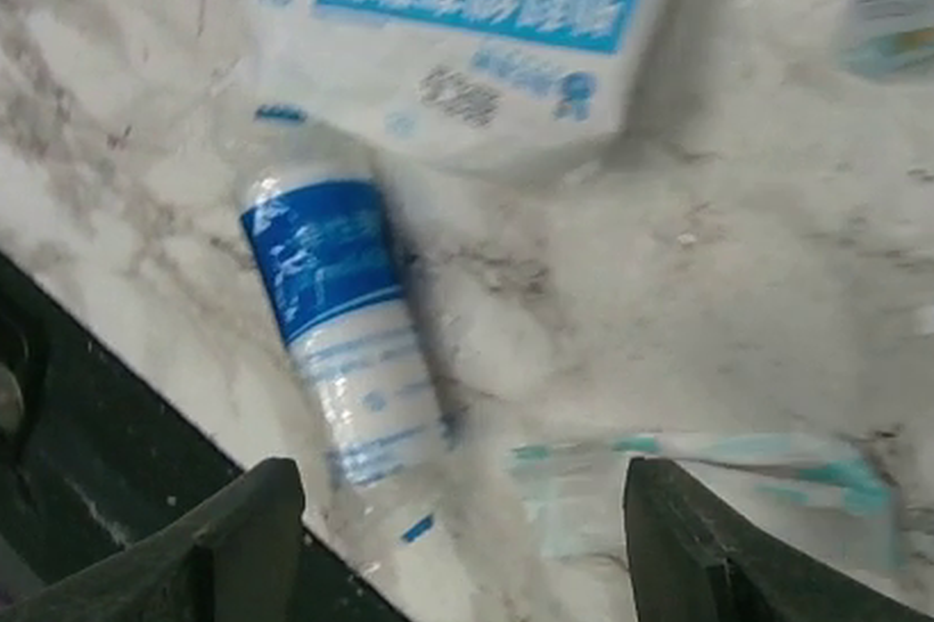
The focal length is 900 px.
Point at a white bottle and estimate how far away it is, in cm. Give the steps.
Pixel: (313, 222)
Edges: (281, 332), (403, 293)
Span in pixels = √((403 - 281)² + (332 - 293)²) = 128 px
Physical span ≈ 3.2 cm
Distance = focal length · physical span / span in pixels = 900 · 3.2 / 128 = 22.5 cm
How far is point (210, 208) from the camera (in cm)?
28.2
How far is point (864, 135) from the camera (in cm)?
17.1
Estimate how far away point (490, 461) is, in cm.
23.8
